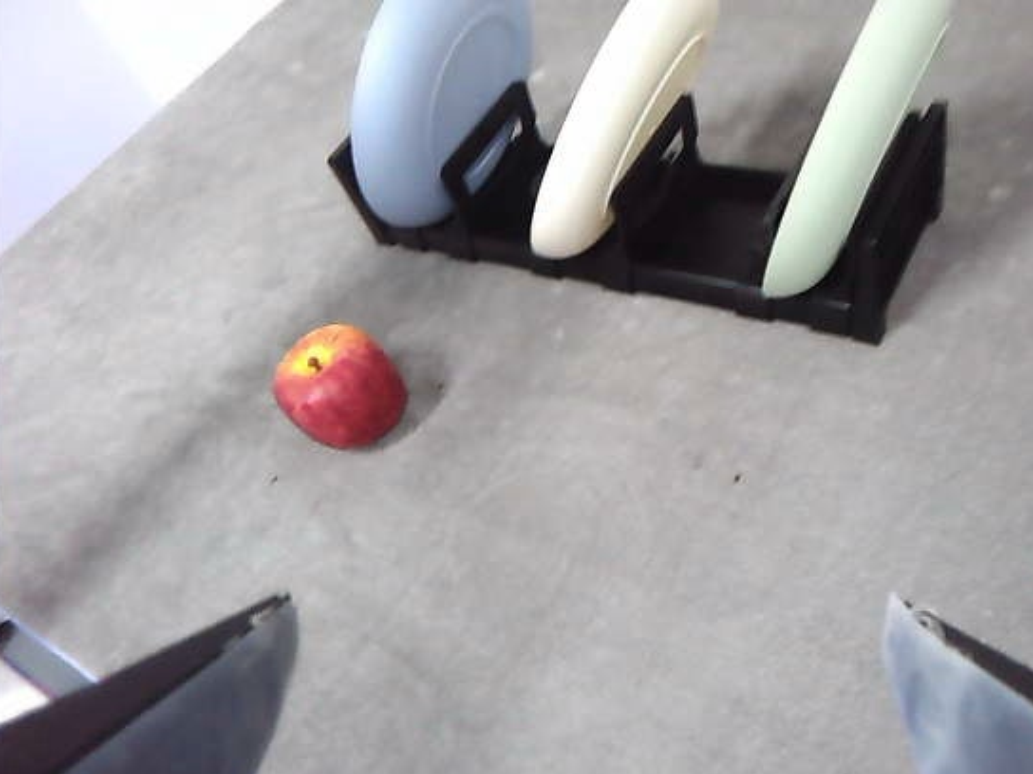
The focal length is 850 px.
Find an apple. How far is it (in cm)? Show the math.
Pixel: (337, 384)
Opposite edges: (295, 343), (385, 433)
Apparent size = √((385 - 295)² + (433 - 343)²) = 127 px
True size ≈ 7.6 cm
Distance = focal length × true size / apparent size = 850 × 7.6 / 127 = 50.9 cm
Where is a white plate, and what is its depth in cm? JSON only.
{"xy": [648, 61], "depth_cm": 43.1}
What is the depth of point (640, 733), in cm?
40.0
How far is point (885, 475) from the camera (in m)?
0.443
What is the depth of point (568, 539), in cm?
46.8
